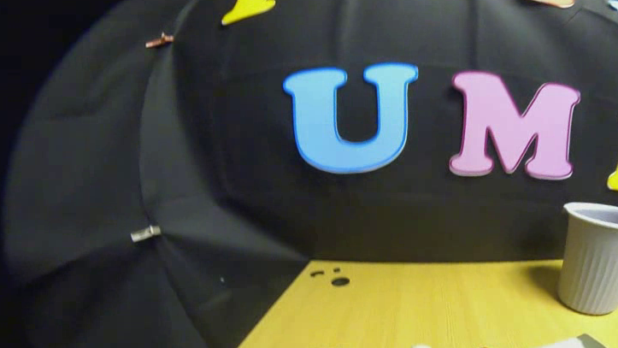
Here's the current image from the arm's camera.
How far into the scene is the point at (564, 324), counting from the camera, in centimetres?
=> 29.9 centimetres
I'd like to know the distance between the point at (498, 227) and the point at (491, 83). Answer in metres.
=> 0.453 metres
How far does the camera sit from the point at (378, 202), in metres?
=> 0.713 metres
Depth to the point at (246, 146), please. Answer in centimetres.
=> 79.6 centimetres
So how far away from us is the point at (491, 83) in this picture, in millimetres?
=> 541 millimetres
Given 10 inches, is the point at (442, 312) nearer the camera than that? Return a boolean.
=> false
